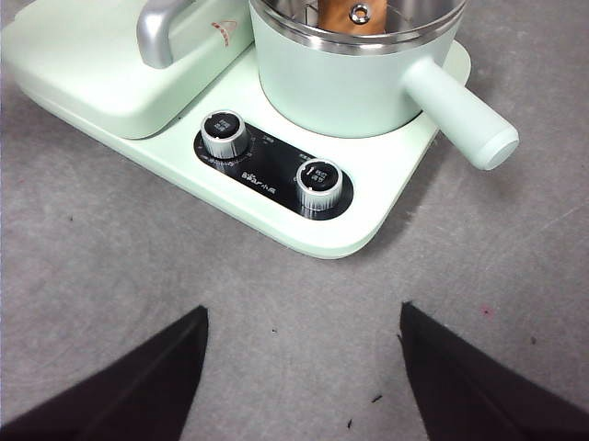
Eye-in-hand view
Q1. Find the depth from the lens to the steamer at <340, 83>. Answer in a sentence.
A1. The steamer at <340, 83> has a depth from the camera of 28.5 centimetres.

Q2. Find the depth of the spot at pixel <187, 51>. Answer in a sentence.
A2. The distance from the camera to the spot at pixel <187, 51> is 33.0 centimetres.

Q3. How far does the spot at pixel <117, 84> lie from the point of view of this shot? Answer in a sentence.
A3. The spot at pixel <117, 84> is at a depth of 31.6 centimetres.

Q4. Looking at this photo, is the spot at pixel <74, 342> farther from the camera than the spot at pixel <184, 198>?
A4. no

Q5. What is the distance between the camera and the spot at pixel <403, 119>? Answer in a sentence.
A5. The distance from the camera to the spot at pixel <403, 119> is 33.1 centimetres.

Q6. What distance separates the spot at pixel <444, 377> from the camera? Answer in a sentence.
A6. The z-distance from the camera to the spot at pixel <444, 377> is 9.0 centimetres.

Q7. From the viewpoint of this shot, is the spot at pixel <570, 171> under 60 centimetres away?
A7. yes

